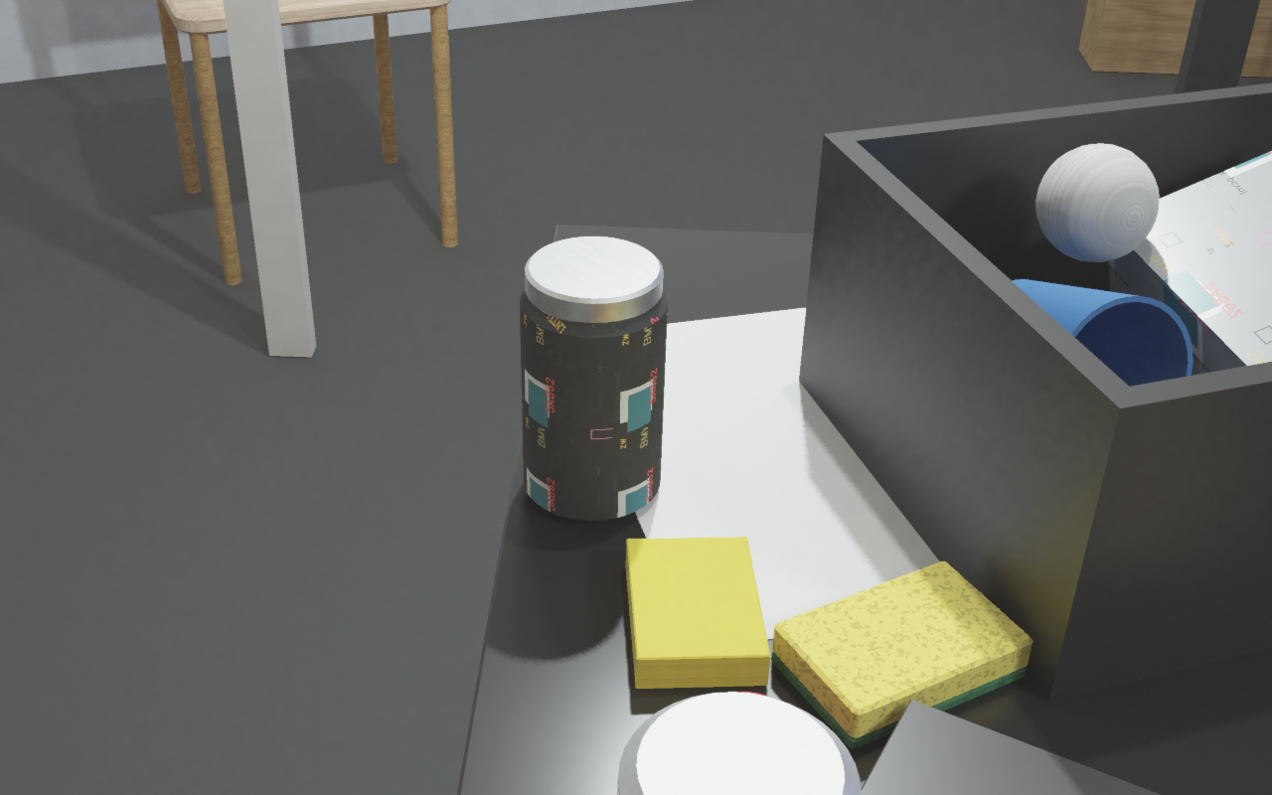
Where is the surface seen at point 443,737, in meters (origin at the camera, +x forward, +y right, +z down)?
(1.630, -0.212, 0.376)

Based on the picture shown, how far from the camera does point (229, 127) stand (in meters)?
3.021

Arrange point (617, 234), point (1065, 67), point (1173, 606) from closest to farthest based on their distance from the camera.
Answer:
point (1173, 606), point (617, 234), point (1065, 67)

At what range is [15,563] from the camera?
6.098 ft

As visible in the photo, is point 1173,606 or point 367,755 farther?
point 367,755

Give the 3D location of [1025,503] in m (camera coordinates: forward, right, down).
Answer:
(0.707, 0.186, 0.051)

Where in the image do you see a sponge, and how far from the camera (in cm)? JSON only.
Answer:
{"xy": [898, 651], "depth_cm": 70.5}

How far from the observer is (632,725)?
0.695 metres

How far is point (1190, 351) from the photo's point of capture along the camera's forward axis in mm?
750

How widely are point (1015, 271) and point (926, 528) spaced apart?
218 millimetres

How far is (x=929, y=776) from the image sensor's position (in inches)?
25.29

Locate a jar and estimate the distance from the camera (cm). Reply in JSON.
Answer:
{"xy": [592, 377], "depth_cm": 76.3}

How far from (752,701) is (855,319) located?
541mm

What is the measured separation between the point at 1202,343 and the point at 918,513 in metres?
0.180

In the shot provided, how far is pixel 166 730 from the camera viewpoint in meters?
1.629

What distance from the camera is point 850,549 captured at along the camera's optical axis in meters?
0.808

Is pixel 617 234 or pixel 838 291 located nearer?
pixel 838 291

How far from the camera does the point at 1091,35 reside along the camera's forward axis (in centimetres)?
342.2

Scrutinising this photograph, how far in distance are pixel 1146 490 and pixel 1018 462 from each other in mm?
69
